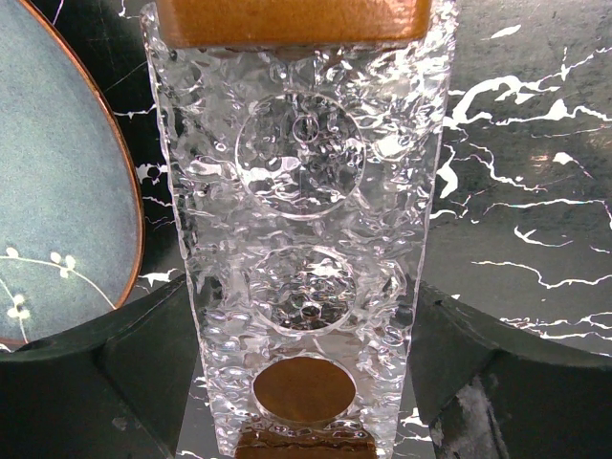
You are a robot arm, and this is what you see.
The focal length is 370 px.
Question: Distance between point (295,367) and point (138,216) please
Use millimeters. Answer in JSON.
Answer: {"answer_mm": 101}

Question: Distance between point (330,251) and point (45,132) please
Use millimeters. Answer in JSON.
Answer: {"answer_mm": 159}

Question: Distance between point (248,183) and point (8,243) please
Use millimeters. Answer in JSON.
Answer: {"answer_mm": 194}

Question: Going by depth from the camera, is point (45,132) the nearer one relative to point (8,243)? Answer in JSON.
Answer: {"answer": true}

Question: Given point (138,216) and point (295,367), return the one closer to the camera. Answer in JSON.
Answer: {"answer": "point (295,367)"}

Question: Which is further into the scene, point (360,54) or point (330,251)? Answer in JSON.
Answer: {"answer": "point (330,251)"}

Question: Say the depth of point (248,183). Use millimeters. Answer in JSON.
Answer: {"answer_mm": 105}

